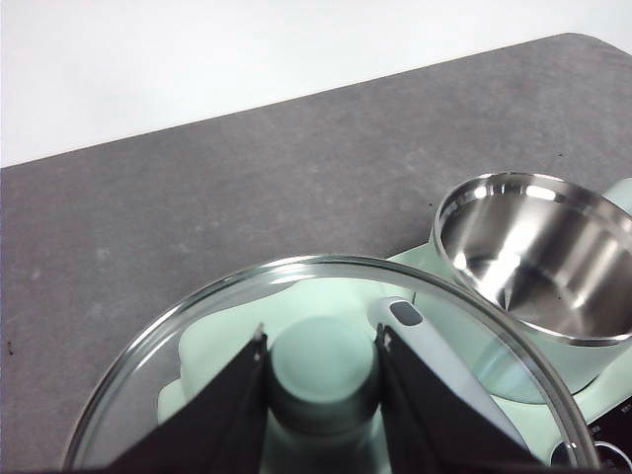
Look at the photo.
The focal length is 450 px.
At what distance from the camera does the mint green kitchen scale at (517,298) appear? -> 400 millimetres
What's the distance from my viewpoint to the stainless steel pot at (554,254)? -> 387 millimetres
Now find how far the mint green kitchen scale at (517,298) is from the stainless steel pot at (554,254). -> 49 millimetres
